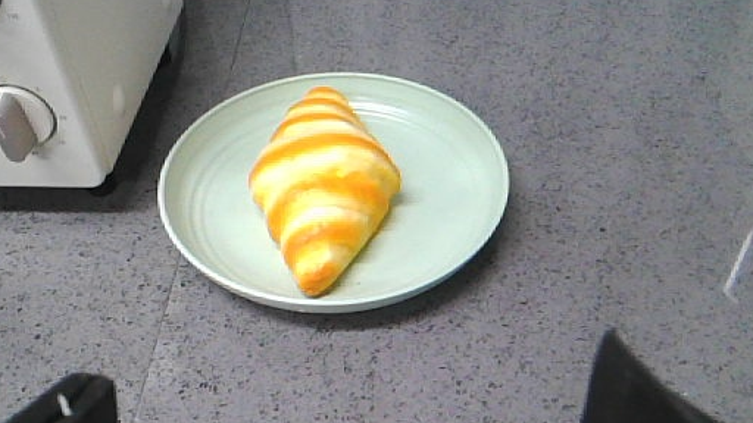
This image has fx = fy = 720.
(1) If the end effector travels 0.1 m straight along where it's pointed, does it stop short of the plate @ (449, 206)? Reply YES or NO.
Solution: YES.
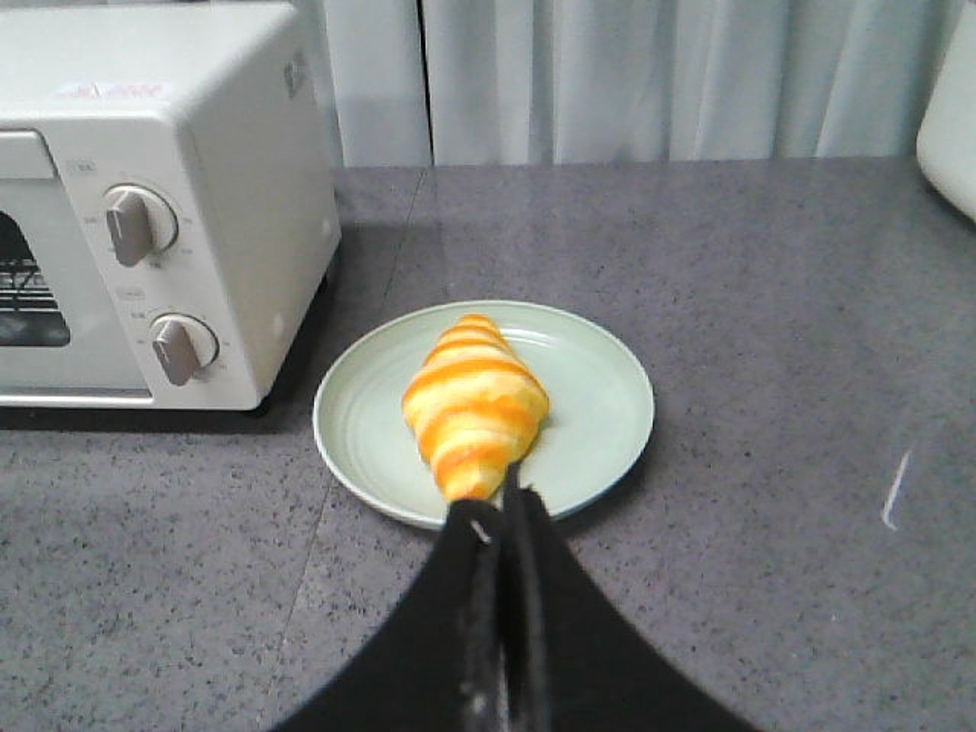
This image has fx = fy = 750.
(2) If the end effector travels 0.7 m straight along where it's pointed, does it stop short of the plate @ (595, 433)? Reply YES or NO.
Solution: NO.
